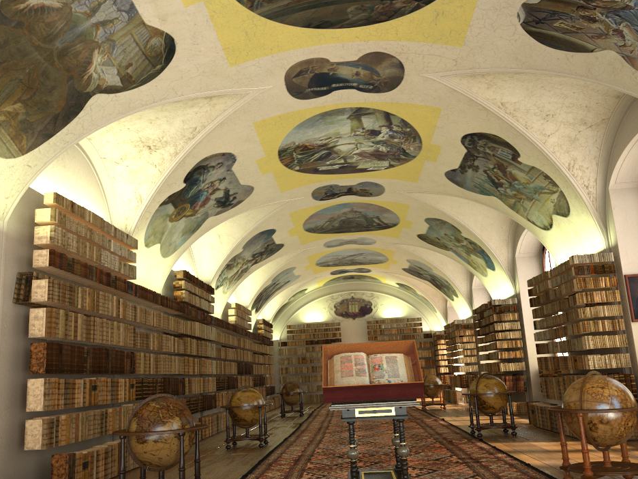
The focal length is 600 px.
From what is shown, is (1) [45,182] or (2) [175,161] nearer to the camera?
(1) [45,182]

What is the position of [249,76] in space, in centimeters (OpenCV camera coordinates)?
(-135, -314, 1163)

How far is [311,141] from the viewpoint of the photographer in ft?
50.9

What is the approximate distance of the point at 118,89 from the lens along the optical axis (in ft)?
32.9

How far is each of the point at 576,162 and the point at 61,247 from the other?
10.7m

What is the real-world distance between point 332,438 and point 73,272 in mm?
7959

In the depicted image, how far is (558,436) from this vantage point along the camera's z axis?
13.4 meters

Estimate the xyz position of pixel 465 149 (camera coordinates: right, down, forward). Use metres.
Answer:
(3.66, -2.25, 15.13)

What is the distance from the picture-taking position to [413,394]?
7513 mm

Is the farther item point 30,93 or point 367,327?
point 367,327

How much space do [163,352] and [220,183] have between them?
4.72m

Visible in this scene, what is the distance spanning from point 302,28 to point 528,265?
44.8 ft

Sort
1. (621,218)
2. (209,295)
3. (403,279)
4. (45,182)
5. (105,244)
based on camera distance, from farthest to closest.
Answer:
1. (403,279)
2. (209,295)
3. (621,218)
4. (105,244)
5. (45,182)

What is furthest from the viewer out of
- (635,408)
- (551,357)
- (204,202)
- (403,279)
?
(403,279)

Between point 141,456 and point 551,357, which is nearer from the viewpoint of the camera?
point 141,456

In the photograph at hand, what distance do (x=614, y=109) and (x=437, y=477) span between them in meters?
8.24

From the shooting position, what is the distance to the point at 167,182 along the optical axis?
13.9 m

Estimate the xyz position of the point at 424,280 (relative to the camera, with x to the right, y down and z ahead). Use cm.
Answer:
(568, 219, 3272)

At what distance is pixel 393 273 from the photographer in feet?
113

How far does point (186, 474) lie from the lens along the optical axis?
10.6 metres

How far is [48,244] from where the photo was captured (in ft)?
32.4

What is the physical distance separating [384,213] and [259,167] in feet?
25.1

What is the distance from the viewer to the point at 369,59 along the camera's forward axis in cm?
1172
